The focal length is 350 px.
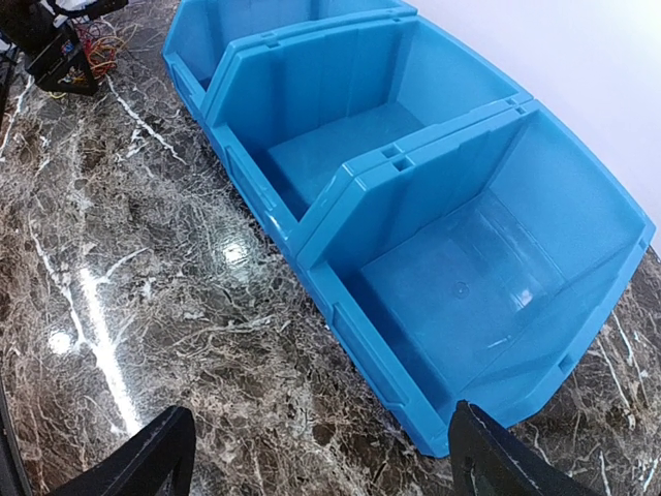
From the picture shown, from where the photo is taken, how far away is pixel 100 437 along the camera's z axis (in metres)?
0.201

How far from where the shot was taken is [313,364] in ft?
0.804

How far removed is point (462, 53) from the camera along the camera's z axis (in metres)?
0.278

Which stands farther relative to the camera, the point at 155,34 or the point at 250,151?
the point at 155,34

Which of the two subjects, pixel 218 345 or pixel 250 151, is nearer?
pixel 218 345

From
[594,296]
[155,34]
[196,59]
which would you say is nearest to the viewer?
[594,296]

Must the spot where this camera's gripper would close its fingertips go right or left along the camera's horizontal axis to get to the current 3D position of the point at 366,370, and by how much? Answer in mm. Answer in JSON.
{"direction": "right", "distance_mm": 29}

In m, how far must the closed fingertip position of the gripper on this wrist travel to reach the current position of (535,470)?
0.059

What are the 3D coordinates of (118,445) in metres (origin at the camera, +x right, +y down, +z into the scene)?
(-0.147, 0.143, 0.200)

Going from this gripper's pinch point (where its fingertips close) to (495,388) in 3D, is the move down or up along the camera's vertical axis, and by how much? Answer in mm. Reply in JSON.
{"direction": "down", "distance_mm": 33}

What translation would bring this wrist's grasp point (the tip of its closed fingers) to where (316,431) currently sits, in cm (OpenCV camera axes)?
(-0.3, 7.4, 12.8)

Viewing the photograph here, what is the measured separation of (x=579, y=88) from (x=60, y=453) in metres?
0.701

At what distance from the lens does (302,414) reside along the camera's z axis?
0.227m

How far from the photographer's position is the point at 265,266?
28.0 centimetres

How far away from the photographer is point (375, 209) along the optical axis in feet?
0.676

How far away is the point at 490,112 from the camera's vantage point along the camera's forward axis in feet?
0.749

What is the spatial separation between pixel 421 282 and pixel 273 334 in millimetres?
125

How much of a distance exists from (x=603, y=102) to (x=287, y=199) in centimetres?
44.2

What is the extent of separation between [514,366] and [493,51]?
50.3cm

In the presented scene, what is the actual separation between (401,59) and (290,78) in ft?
0.446

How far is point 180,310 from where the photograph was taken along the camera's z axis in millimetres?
256

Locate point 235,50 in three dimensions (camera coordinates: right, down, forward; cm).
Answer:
(-6.6, -15.4, 24.0)

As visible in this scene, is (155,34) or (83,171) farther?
(155,34)

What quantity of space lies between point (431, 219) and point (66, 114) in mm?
460

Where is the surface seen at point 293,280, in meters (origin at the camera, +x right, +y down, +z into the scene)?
(-0.021, 0.025, 0.275)

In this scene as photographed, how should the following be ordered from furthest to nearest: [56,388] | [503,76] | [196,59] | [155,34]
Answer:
[155,34] → [196,59] → [503,76] → [56,388]

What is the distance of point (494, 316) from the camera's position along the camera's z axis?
10.58 inches
